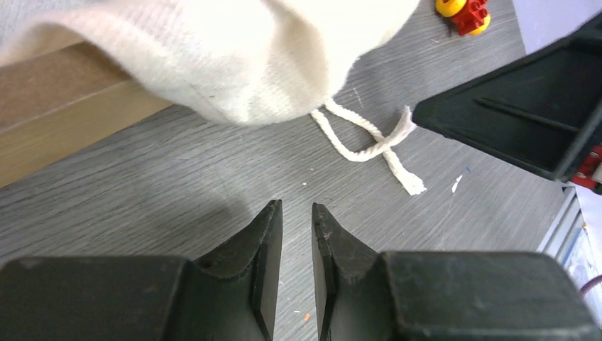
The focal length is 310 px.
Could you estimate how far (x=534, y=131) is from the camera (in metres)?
0.150

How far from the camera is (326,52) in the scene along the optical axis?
83mm

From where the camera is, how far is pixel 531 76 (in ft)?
0.488

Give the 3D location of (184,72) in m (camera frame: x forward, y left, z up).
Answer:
(0.063, 0.024, 0.021)

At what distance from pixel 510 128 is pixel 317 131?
0.364ft

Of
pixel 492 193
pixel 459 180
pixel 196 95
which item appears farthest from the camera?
pixel 492 193

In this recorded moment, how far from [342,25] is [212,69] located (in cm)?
4.0

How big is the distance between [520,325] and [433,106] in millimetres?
166

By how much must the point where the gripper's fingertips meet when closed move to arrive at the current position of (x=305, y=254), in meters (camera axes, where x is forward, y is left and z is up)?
(0.047, -0.006, -0.035)

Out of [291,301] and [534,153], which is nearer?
[534,153]

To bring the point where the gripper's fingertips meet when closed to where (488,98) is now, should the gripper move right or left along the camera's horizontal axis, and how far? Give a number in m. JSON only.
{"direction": "right", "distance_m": 0.102}

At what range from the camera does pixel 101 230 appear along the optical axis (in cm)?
13.6

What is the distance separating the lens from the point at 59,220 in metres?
0.128

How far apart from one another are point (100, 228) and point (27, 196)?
29mm

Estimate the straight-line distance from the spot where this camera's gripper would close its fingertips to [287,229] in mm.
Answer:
45

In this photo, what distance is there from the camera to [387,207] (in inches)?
9.66

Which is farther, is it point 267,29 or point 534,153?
point 534,153

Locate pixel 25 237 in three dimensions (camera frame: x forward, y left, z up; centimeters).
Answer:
(12.1, 11.0, -2.6)

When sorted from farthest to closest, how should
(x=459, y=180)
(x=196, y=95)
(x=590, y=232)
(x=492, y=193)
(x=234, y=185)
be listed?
1. (x=590, y=232)
2. (x=492, y=193)
3. (x=459, y=180)
4. (x=234, y=185)
5. (x=196, y=95)

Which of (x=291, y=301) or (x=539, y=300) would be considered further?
(x=291, y=301)

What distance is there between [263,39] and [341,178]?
15.3cm

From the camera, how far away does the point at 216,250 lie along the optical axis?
0.087 m

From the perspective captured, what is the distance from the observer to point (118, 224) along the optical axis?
140 millimetres

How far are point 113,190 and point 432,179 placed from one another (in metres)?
0.253

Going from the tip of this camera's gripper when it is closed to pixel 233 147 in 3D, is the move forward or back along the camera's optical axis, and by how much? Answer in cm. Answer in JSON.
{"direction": "forward", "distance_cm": 2.6}

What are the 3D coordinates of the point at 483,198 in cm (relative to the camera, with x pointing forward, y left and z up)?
(33.6, -20.2, -2.9)

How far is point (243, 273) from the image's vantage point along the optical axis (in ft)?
0.203
